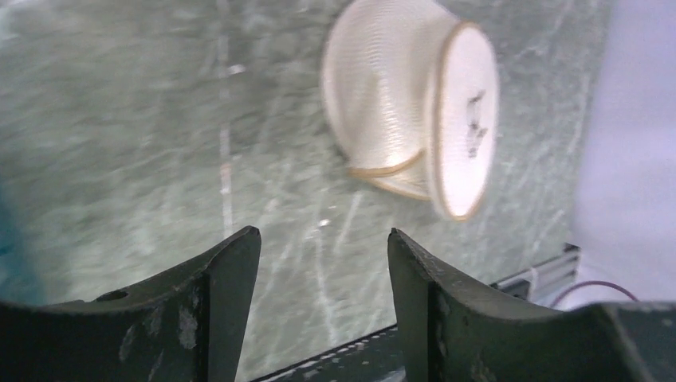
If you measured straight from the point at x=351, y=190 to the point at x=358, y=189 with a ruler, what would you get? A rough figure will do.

7 millimeters

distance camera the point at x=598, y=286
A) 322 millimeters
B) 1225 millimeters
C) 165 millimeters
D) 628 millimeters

D

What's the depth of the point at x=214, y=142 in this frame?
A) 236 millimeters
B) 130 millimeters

A

